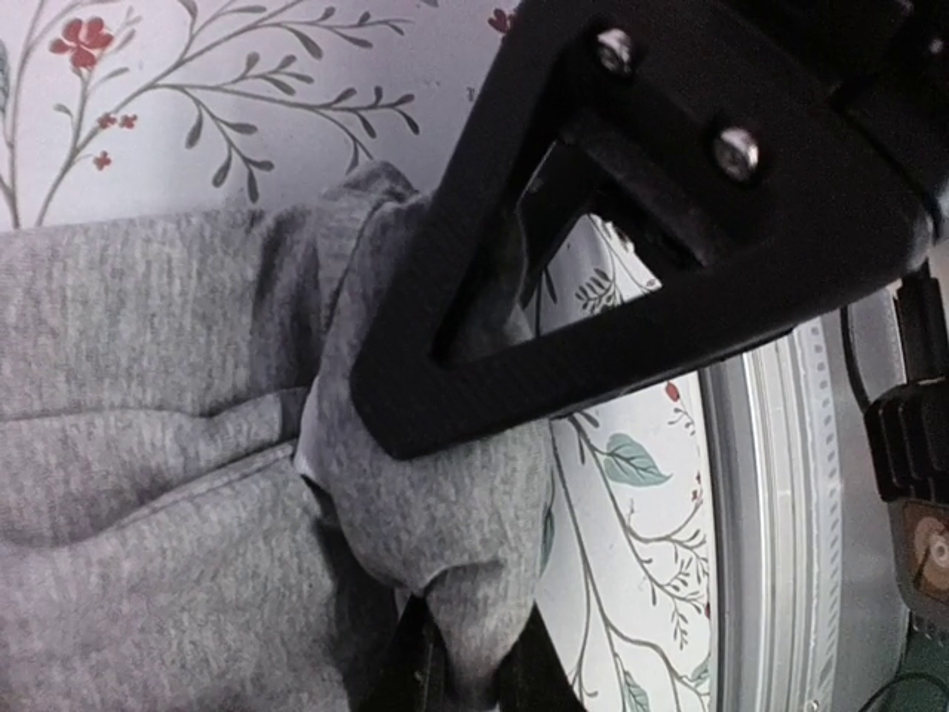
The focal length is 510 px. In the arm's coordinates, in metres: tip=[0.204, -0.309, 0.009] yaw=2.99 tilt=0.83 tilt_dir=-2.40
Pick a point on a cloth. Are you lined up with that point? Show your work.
Cloth: pixel (180, 574)
Where the gripper would land if it went straight down: (440, 589)
Gap right in the picture ≈ -0.055 m
Gap up in the picture ≈ 0.011 m
Picture right, in the arm's axes = (cos(yaw), sin(yaw)) = (cos(2.99), sin(2.99)) = (-0.989, 0.151)
Picture up, in the arm's axes = (-sin(yaw), cos(yaw)) = (-0.151, -0.989)
Move = gap right × picture right + gap up × picture up = -0.055 × (-0.989, 0.151) + 0.011 × (-0.151, -0.989) = (0.053, -0.019) m
Goal = tip + move = (0.204, -0.309) + (0.053, -0.019) = (0.257, -0.328) m
Length of the move = √(0.053² + (-0.019)²) = 0.056 m
Lined up (within 0.02 m)? 0.056 ≥ 0.02, so no
